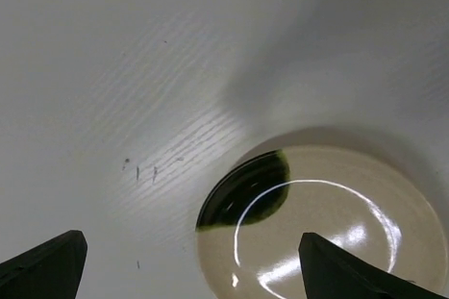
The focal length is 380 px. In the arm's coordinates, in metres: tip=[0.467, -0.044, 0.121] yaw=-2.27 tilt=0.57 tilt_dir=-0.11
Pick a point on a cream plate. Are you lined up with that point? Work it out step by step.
Cream plate: at (335, 192)
Where the gripper would land: (246, 169)
Offset right in the picture: about 0.052 m
Offset up in the picture: about -0.014 m
Picture right, in the arm's axes = (cos(yaw), sin(yaw)) = (cos(-2.27), sin(-2.27)) = (-0.644, -0.765)
Picture up, in the arm's axes = (-sin(yaw), cos(yaw)) = (0.765, -0.644)
Move = offset right * picture right + offset up * picture up = 0.052 * (-0.644, -0.765) + (-0.014) * (0.765, -0.644) = (-0.044, -0.031) m
Target = tip + move = (0.467, -0.044) + (-0.044, -0.031) = (0.423, -0.075) m
Length of the move = sqrt((-0.044)^2 + (-0.031)^2) = 0.054 m
Lined up (within 0.02 m)? 0.054 >= 0.02, so no
